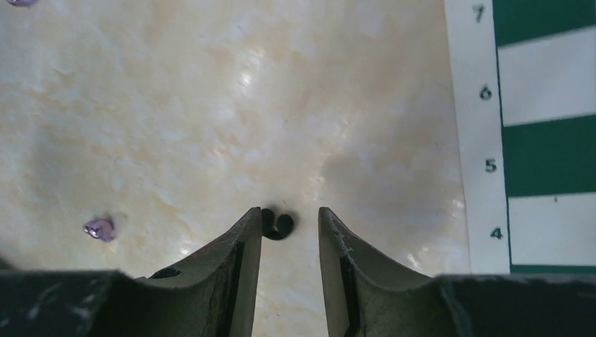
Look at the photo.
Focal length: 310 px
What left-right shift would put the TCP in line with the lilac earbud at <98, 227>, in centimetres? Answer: Best guess: 17.5 cm left.
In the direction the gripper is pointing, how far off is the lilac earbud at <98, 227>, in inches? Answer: Estimated 2.2 in.
